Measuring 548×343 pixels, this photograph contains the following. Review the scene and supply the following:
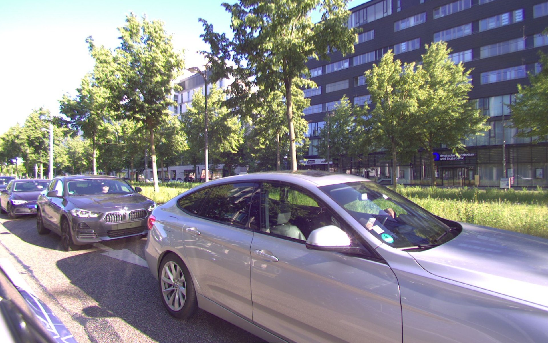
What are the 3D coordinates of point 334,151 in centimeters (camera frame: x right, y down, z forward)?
(754, -219, 3306)

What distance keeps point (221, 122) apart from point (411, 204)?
28019 millimetres

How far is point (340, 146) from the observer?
1247 inches

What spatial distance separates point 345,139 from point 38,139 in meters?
36.7

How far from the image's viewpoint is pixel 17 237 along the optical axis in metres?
7.21

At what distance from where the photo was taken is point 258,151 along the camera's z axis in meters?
39.4

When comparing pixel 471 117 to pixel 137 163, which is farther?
pixel 137 163

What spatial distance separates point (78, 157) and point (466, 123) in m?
70.9

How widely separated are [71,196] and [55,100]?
779 inches

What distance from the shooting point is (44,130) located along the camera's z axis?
108 feet

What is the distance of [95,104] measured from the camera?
72.3 ft

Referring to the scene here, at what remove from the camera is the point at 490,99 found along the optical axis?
35.4 meters

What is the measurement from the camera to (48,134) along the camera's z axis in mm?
35789

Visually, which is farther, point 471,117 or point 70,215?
point 471,117

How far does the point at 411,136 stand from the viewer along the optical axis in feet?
90.6

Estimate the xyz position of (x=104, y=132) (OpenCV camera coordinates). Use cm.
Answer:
(-1295, -288, 2237)

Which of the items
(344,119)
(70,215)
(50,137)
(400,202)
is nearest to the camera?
(400,202)

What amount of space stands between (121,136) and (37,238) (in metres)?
39.7

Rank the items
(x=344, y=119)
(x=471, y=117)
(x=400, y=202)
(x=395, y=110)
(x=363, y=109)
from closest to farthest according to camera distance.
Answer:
(x=400, y=202)
(x=395, y=110)
(x=363, y=109)
(x=471, y=117)
(x=344, y=119)

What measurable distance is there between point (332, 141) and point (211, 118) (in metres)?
13.9

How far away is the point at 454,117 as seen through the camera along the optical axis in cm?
2494

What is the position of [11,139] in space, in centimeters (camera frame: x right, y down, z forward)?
(-3730, -442, 4118)

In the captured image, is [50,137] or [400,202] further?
[50,137]
